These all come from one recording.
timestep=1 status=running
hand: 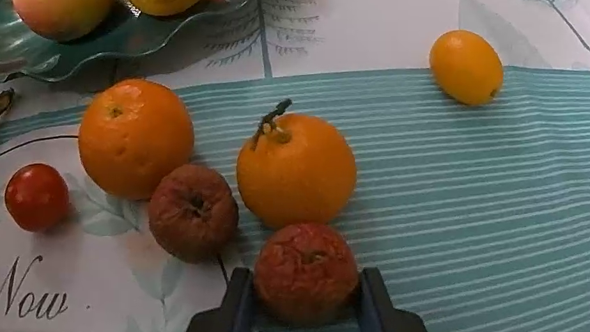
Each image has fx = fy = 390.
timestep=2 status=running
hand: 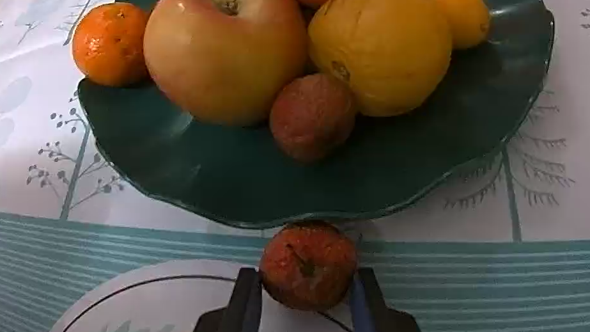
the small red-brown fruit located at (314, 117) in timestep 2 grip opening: 32 millimeters.
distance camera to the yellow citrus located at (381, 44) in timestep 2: 123 millimeters.
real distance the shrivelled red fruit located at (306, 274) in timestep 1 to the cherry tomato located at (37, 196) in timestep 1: 106 millimeters.
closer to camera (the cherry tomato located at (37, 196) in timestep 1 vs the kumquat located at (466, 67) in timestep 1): The cherry tomato.
